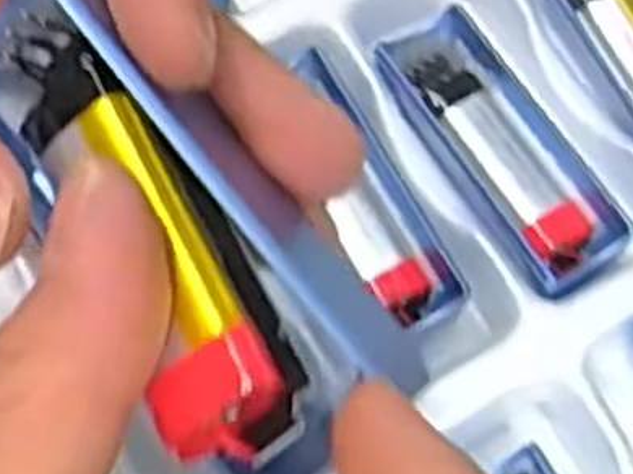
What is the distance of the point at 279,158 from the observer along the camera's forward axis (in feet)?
0.553

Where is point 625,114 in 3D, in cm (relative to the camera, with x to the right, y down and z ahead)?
(8.3, -3.3, 30.2)

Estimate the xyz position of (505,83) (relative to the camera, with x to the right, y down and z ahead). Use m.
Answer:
(0.050, -0.041, 0.300)

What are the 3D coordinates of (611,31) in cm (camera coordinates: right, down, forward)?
(8.2, -5.7, 31.3)

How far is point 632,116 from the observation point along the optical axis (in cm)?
30.1

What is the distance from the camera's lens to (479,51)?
30.4 centimetres

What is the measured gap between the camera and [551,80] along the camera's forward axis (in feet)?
1.025

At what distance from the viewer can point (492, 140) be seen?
0.299 m

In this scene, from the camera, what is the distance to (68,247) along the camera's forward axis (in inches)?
5.49

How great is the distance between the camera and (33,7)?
0.532ft

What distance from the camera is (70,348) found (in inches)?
5.34

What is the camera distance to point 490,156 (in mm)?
298
